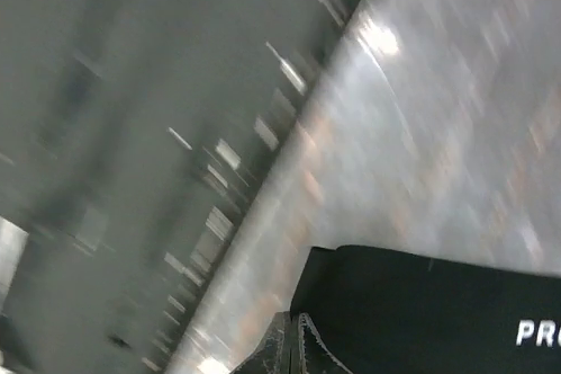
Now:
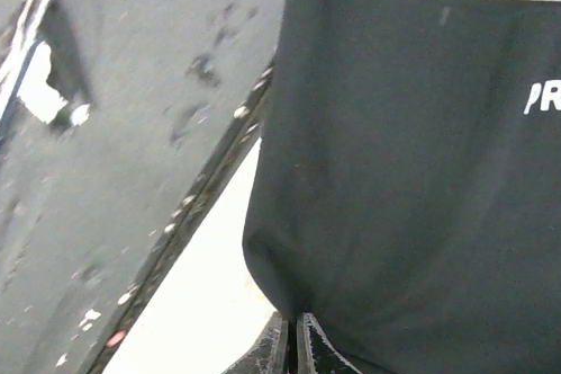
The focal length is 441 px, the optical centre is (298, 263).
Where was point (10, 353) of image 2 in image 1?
out of view
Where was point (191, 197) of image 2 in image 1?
out of view
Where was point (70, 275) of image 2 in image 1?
out of view
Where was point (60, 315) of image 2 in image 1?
out of view
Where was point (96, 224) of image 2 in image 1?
out of view
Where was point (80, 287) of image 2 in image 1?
out of view
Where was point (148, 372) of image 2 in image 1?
out of view
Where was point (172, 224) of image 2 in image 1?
out of view
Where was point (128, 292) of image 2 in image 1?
out of view
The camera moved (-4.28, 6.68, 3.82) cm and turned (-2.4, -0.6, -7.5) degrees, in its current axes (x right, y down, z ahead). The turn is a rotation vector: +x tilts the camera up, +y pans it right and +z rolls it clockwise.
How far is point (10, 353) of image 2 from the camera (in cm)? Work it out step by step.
Match in image 1: out of view, so can't triangulate
Depth by eye ~ 16.7 cm
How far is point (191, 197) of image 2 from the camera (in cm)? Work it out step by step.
Match in image 1: out of view, so can't triangulate
Depth by eye ~ 14.1 cm
